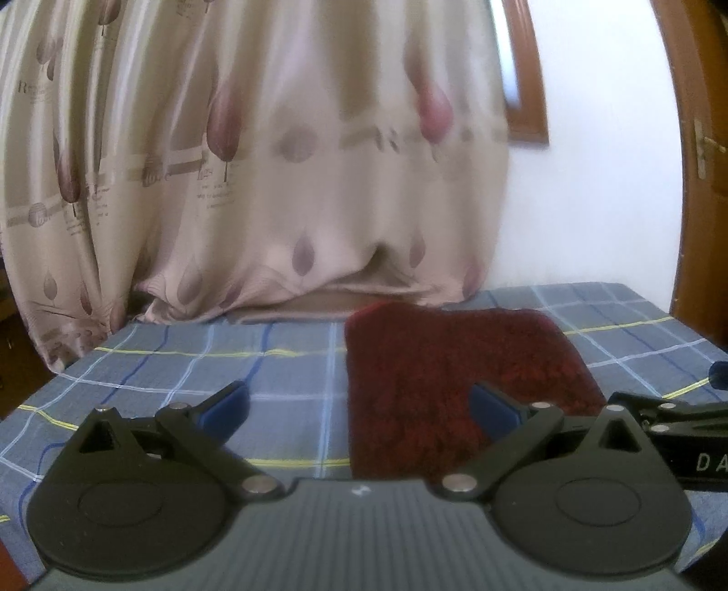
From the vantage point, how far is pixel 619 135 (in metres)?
0.55

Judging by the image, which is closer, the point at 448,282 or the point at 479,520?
the point at 479,520

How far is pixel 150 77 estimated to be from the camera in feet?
1.62

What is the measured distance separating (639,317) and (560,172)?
1.143 feet

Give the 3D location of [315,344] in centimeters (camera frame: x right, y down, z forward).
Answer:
(-5.8, 6.1, 48.3)

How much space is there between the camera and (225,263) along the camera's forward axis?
611mm

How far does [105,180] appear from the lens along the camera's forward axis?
1.654 ft

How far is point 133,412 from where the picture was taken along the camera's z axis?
0.34 m

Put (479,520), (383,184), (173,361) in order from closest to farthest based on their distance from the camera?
(479,520) → (173,361) → (383,184)

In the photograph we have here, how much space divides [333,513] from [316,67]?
69.9 cm

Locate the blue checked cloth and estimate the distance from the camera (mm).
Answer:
(204,363), 449 mm

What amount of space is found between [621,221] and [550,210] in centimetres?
22.1

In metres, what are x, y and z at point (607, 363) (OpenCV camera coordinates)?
(0.354, 0.087, 0.378)

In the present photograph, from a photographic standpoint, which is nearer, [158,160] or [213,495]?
[213,495]

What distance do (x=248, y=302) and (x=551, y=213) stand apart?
656 mm

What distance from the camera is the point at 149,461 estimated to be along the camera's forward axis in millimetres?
59

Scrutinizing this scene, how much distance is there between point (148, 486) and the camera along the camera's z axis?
0.05m

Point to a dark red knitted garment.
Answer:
[455,368]

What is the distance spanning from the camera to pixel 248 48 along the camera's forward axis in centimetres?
46.7
